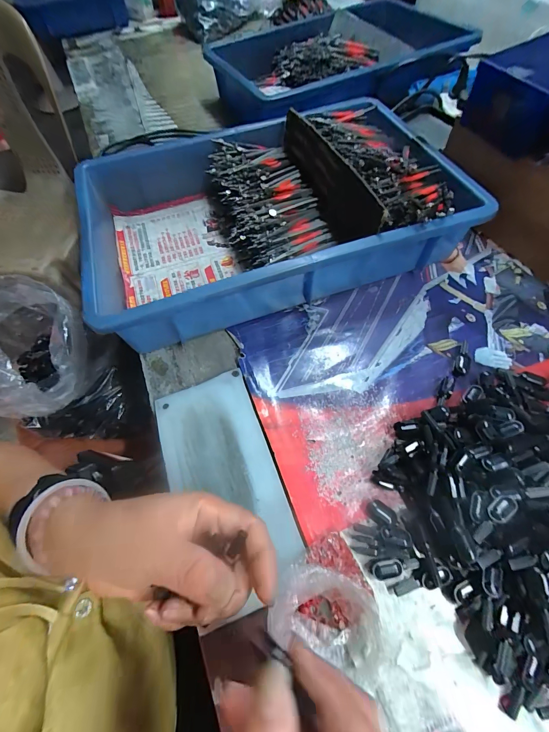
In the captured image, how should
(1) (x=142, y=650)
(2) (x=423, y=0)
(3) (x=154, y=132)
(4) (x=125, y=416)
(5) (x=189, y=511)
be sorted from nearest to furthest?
(5) (x=189, y=511)
(1) (x=142, y=650)
(4) (x=125, y=416)
(3) (x=154, y=132)
(2) (x=423, y=0)

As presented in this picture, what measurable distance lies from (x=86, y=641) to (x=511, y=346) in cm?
47.6

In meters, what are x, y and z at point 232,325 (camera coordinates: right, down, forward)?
(-0.048, -0.047, 0.364)

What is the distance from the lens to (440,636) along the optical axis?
22.8cm

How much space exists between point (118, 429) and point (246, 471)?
0.31 metres

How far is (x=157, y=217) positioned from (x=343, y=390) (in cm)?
38.4

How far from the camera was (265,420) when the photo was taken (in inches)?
12.09

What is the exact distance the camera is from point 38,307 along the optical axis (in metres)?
0.49

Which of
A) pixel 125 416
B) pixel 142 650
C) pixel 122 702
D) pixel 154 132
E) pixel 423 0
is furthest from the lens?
pixel 423 0

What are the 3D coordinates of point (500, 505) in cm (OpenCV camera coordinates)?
(16.6, 10.3, 23.3)

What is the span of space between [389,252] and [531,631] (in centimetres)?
33.0

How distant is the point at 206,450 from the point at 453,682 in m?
0.24

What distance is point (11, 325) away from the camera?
0.49m

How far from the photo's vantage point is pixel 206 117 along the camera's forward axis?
629 millimetres

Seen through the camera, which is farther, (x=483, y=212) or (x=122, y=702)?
(x=483, y=212)

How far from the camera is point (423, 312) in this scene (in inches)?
14.53

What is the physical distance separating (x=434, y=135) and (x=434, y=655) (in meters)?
0.72

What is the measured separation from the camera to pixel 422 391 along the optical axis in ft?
1.05

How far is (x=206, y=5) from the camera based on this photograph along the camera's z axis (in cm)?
91.5

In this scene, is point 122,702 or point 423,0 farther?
point 423,0

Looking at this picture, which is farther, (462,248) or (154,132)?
(154,132)

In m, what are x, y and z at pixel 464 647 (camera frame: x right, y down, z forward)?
(0.135, 0.200, 0.225)

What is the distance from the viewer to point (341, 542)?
0.25 m
